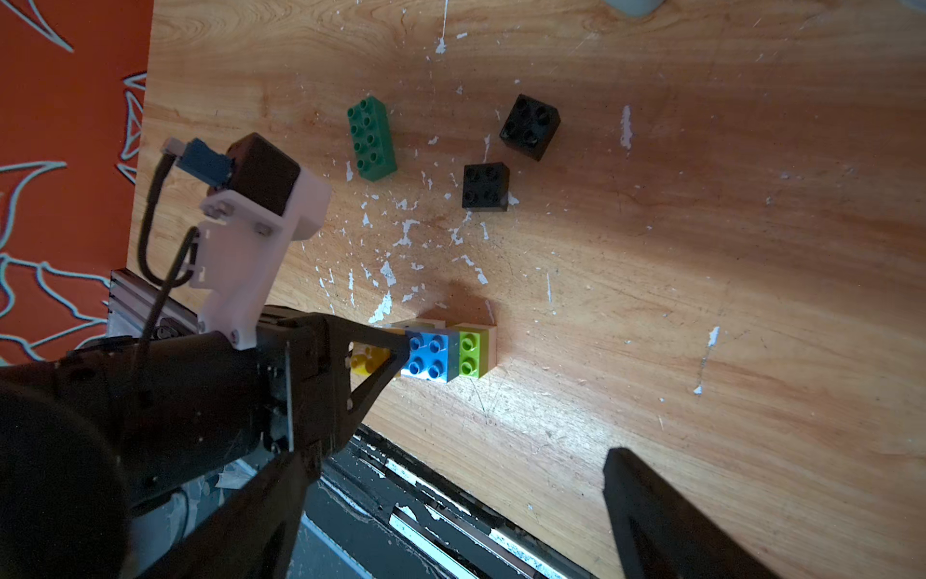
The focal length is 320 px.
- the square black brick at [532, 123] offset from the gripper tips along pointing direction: 19.8 centimeters
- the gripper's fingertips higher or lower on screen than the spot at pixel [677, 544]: higher
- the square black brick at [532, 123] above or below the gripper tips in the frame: above
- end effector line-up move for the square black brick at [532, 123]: right: 5.5 centimeters; up: 7.8 centimeters
